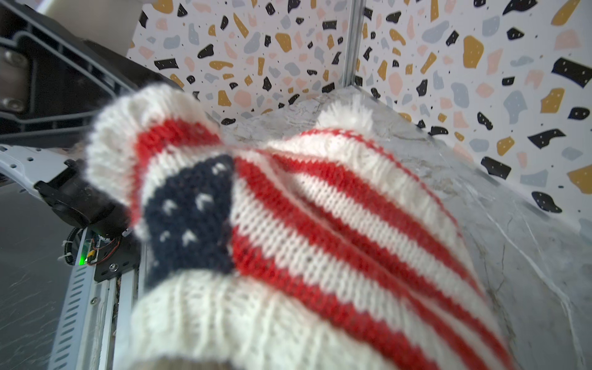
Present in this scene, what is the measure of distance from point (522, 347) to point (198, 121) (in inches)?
17.97

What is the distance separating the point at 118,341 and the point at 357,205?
43.1cm

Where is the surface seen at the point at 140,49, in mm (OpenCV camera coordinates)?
(-377, -311, 521)

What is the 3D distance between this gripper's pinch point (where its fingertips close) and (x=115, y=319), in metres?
0.399

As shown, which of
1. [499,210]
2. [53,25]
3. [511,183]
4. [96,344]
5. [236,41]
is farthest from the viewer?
[236,41]

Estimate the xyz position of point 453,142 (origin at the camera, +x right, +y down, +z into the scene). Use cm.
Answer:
(42.1, -9.6, 53.9)

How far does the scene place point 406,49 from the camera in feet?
1.875

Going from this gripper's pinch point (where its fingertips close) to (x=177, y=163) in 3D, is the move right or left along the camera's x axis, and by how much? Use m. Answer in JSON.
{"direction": "left", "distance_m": 0.029}

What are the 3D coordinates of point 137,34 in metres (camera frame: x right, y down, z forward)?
(-0.371, -0.334, 0.502)

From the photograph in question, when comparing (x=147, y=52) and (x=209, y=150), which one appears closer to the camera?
(x=209, y=150)

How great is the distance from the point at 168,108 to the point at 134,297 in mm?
424

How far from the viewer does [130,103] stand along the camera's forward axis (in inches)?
2.39

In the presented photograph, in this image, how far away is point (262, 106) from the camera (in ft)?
2.435

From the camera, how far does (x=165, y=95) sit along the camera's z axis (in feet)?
0.206

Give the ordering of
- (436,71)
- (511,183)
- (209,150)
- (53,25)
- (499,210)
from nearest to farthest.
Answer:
(209,150)
(53,25)
(499,210)
(511,183)
(436,71)

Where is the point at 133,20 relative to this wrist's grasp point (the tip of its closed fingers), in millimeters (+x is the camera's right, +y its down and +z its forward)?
(-120, -166, 65)

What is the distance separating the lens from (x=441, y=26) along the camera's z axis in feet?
1.577

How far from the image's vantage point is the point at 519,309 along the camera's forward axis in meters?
0.304

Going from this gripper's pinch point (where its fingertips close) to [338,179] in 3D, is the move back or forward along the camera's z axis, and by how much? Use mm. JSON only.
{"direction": "back", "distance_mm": 24}

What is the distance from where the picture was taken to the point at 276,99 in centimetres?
74.8

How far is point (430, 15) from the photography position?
0.493 meters

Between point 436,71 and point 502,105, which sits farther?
point 436,71

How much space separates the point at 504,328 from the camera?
291 mm

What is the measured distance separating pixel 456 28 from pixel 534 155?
0.294 meters

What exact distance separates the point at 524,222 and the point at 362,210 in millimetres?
528

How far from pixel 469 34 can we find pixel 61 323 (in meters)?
0.902

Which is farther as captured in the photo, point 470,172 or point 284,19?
point 284,19
